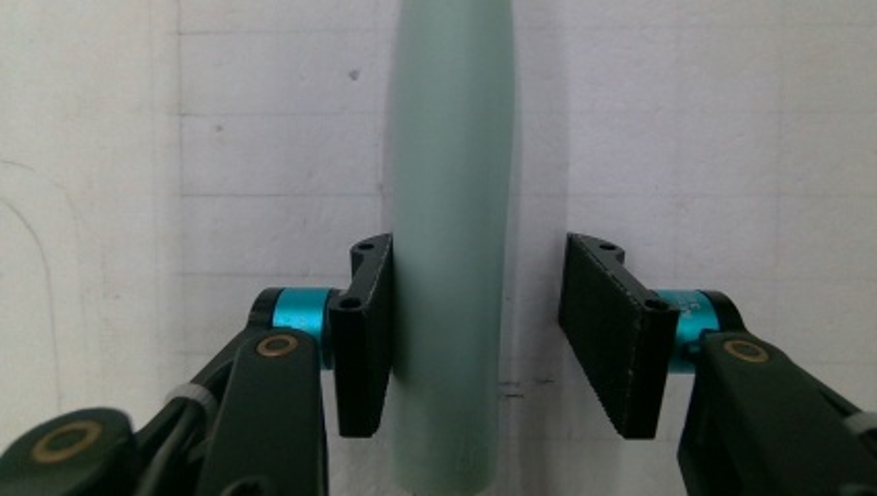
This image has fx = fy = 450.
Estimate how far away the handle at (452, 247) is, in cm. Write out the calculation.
Real size ≈ 2.0 cm
Edges: (394, 247), (503, 247)
Size in pixels = 503 − 394 = 109 px
Depth = focal length × real size ÷ size in pixels = 450 × 2.0 ÷ 109 = 8.3 cm
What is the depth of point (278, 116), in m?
0.110
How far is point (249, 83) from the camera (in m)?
0.109
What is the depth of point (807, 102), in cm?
10.6
